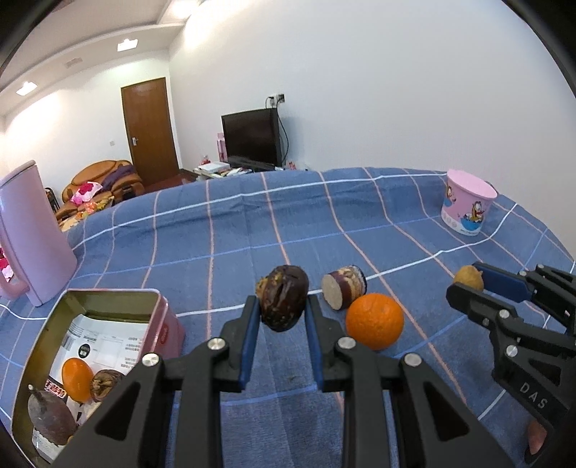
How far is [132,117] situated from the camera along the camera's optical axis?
107.74 inches

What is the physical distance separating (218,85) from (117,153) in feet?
7.88

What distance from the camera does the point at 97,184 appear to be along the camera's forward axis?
225.9cm

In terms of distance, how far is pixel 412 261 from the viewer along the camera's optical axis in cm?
23.2

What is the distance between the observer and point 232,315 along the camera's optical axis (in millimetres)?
191

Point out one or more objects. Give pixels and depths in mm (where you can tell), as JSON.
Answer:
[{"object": "pink kettle", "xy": [28, 230]}, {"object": "blue checked cloth", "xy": [251, 230], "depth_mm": 300}, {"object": "pink cartoon cup", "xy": [468, 202], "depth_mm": 246}, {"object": "dark brown wrinkled fruit", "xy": [284, 301], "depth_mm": 107}, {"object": "open pink tin", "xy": [43, 345]}]

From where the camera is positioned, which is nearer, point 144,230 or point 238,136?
point 144,230

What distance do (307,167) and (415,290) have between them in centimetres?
143.1

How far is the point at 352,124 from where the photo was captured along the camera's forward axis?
1.06 metres

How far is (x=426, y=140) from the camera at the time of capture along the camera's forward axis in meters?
0.78

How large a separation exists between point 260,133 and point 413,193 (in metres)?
1.43

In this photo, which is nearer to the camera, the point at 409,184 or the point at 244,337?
the point at 244,337

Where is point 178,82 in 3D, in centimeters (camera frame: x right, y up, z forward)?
(-170.4, 269.8, 259.4)

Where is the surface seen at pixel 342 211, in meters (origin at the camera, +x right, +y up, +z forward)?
(0.092, 0.052, 0.320)

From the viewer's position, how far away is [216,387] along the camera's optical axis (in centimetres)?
6.1

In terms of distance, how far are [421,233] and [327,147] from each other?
3.844ft

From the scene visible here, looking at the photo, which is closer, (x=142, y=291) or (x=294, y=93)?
(x=142, y=291)

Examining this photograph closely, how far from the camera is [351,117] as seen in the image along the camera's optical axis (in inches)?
41.29
